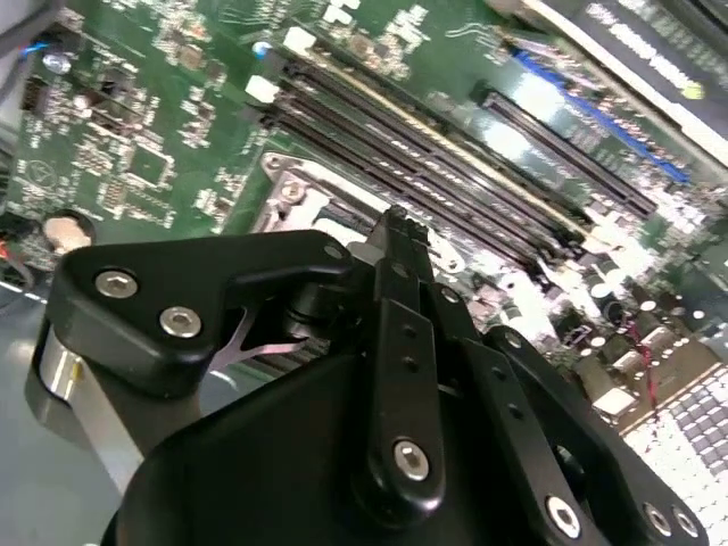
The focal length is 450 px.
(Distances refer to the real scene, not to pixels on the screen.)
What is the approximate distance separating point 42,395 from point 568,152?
7.09 inches

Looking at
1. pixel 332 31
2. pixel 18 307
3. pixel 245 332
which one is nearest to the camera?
pixel 245 332

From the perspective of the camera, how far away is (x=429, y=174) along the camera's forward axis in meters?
0.189

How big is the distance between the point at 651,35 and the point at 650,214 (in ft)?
0.350

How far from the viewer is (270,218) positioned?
0.197 m

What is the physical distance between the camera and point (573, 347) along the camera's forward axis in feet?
0.786

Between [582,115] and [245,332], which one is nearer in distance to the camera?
[245,332]

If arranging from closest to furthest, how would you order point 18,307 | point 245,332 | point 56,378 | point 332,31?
point 56,378
point 245,332
point 332,31
point 18,307

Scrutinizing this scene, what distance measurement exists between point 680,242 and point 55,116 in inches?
10.93

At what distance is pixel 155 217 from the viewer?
204 millimetres

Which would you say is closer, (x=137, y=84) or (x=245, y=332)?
(x=245, y=332)

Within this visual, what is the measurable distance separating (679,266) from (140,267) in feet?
0.765

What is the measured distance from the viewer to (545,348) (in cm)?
24.1

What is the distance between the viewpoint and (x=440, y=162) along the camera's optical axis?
7.31 inches

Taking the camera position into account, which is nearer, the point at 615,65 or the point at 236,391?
the point at 615,65

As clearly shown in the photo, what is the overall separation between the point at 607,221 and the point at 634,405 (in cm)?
9.6

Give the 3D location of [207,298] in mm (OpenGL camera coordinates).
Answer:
(-27, -5, -79)

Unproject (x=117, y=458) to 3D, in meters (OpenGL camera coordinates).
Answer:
(-0.036, -0.028, -0.066)

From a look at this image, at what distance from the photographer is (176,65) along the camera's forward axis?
17.0cm

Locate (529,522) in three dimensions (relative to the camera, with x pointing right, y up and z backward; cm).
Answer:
(2.3, -3.5, -6.2)

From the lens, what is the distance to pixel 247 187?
0.196 meters

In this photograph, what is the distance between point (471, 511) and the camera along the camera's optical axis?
0.068 metres

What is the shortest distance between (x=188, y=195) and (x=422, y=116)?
4.17 inches
